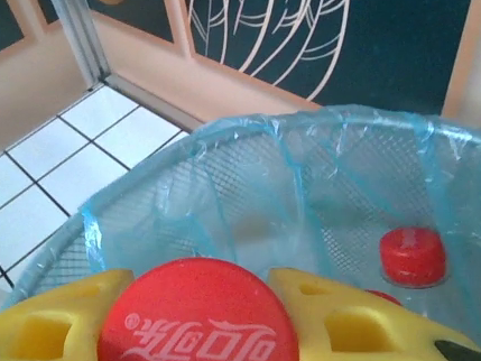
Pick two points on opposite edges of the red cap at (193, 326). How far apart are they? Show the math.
True span ~ 3.0 cm
Opposite edges: (103, 326), (292, 326)
Apparent span = 292 - 103 = 189 px
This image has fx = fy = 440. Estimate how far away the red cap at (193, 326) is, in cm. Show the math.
Distance = focal length * true span / apparent span = 440 * 3.0 / 189 = 7.0 cm
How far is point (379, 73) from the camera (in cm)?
38.8
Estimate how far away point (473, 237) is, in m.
0.194
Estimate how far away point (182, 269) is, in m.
0.081
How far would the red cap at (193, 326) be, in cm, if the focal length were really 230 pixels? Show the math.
Distance = focal length * true span / apparent span = 230 * 3.0 / 189 = 3.7 cm
